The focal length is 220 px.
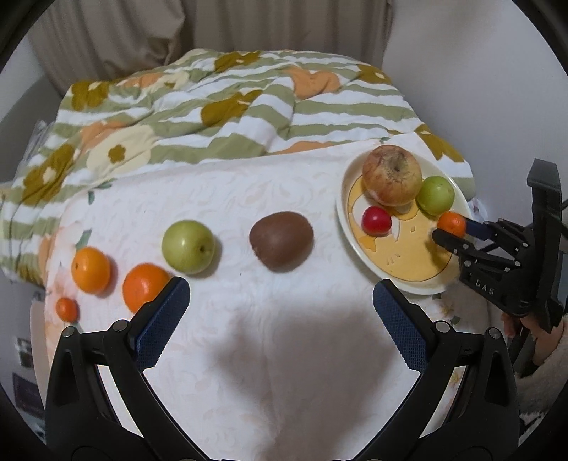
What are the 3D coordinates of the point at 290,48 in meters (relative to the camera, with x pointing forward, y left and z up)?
(1.000, -0.048, 0.993)

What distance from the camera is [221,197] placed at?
260 mm

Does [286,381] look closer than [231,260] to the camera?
Yes

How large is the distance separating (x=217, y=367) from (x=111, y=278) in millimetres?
170

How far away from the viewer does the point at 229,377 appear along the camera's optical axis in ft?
0.54

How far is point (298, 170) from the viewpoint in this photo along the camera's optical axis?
0.927 feet

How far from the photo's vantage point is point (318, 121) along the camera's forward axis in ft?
2.06

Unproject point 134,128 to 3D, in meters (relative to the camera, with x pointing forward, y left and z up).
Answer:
(0.545, 0.477, 0.285)

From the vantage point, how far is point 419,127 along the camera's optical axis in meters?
0.56

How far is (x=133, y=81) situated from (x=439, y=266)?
3.890ft

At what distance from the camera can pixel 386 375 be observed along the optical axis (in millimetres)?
162

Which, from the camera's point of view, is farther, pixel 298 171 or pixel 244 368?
pixel 298 171

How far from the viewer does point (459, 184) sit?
414 millimetres

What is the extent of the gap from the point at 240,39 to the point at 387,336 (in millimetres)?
1413

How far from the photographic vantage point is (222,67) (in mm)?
797

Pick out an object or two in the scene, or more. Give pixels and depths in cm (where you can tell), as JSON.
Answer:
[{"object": "tiny orange fruit", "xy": [66, 307]}, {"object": "green fruit", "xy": [188, 246], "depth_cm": 18.3}, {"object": "mandarin", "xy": [451, 223], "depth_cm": 19.6}, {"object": "striped floral quilt", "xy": [220, 117], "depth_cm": 58.8}, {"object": "plate", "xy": [401, 270], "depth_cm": 21.2}, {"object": "kiwi", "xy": [281, 240], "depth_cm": 19.6}]

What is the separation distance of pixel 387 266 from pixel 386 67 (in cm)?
127.7

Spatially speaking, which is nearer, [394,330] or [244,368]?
[394,330]
